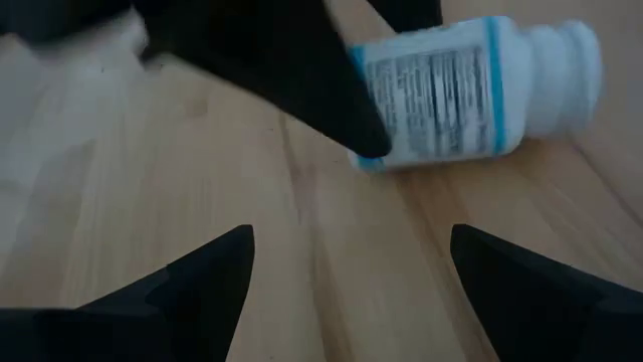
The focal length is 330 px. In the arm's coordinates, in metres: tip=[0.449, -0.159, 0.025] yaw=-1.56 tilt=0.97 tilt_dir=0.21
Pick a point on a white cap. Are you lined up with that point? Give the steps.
White cap: pixel (566, 49)
Spot straight below the gripper: (369, 269)
Offset right in the picture ≈ 0.082 m
Offset up in the picture ≈ 0.056 m
Picture right, in the arm's axes = (cos(yaw), sin(yaw)) = (cos(-1.56), sin(-1.56)) = (0.011, -1.000)
Picture up, in the arm's axes = (-sin(yaw), cos(yaw)) = (1.000, 0.011)
Move = offset right × picture right + offset up × picture up = 0.082 × (0.011, -1.000) + 0.056 × (1.000, 0.011) = (0.057, -0.081) m
Goal = tip + move = (0.449, -0.159) + (0.057, -0.081) = (0.506, -0.240) m
Distance to move = √(0.057² + (-0.081)²) = 0.099 m
Lined up (within 0.02 m)? 0.099 ≥ 0.02, so no
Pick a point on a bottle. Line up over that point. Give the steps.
Bottle: pixel (478, 83)
Spot straight below the gripper: (369, 269)
Offset right in the picture ≈ 0.049 m
Offset up in the picture ≈ 0.045 m
Picture right, in the arm's axes = (cos(yaw), sin(yaw)) = (cos(-1.56), sin(-1.56)) = (0.011, -1.000)
Picture up, in the arm's axes = (-sin(yaw), cos(yaw)) = (1.000, 0.011)
Move = offset right × picture right + offset up × picture up = 0.049 × (0.011, -1.000) + 0.045 × (1.000, 0.011) = (0.046, -0.049) m
Goal = tip + move = (0.449, -0.159) + (0.046, -0.049) = (0.495, -0.208) m
Distance to move = √(0.046² + (-0.049)²) = 0.067 m
Lined up already (within 0.02 m)? 0.067 ≥ 0.02, so no
